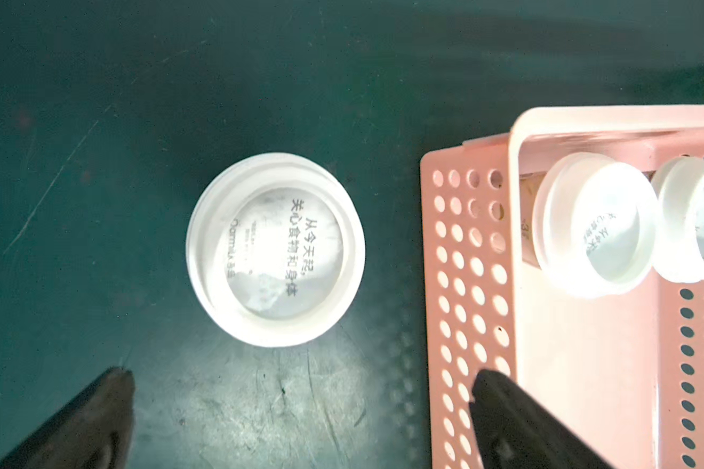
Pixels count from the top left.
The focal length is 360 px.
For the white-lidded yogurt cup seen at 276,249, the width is 6.9 cm.
